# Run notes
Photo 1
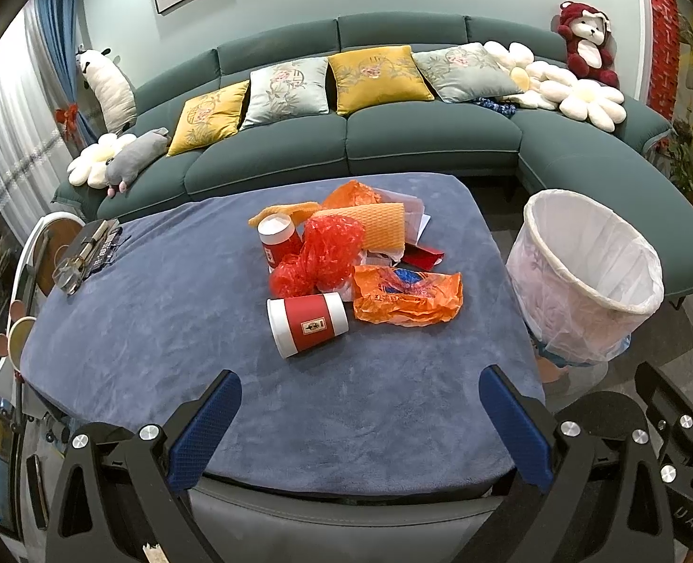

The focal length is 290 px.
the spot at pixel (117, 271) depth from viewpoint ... 56.0 cm
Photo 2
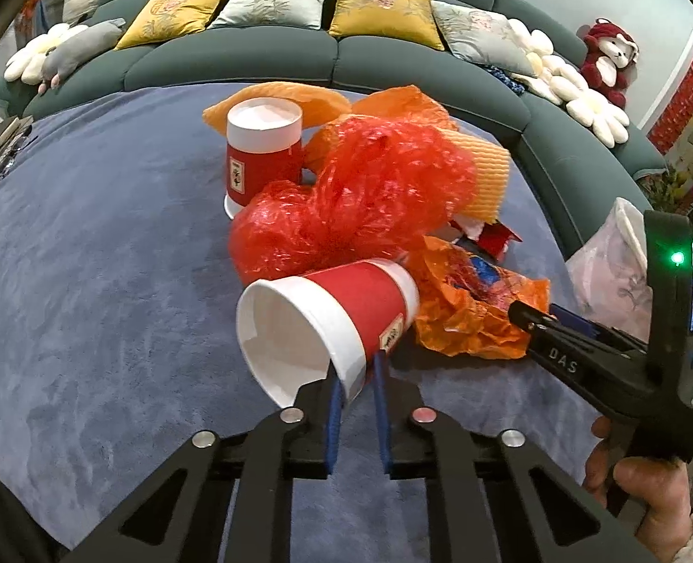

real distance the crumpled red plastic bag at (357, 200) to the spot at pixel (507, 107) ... 96.7 cm
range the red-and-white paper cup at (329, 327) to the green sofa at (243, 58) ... 89.4 cm
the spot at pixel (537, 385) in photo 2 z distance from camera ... 19.0 cm
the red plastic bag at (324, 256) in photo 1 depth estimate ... 35.5 cm
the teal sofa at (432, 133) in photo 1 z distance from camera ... 93.1 cm
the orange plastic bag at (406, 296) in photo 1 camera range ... 36.1 cm
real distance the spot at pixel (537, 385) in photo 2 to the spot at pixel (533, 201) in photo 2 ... 25.6 cm
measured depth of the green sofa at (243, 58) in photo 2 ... 62.3 cm
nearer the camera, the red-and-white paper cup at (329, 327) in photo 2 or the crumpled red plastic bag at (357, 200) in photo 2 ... The red-and-white paper cup
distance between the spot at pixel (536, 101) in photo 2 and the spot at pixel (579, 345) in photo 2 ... 123.2 cm
